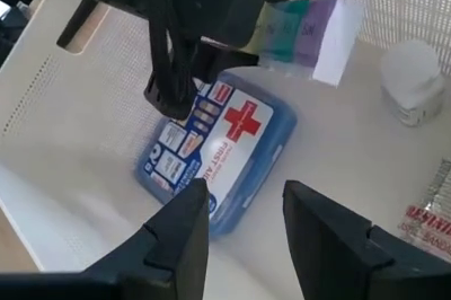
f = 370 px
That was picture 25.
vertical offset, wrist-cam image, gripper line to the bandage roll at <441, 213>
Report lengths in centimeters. 9.7 centimeters down
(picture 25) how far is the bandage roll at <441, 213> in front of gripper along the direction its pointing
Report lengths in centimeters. 13.9 centimeters
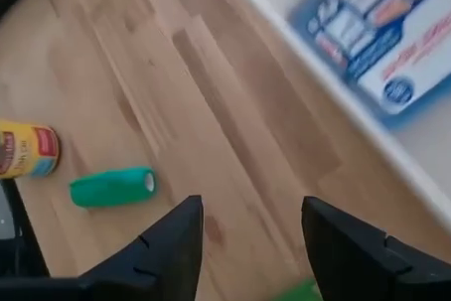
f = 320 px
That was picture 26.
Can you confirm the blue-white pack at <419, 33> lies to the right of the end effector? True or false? true
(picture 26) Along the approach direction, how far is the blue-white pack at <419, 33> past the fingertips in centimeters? 16.2 centimeters
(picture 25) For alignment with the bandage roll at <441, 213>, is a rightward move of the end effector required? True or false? true
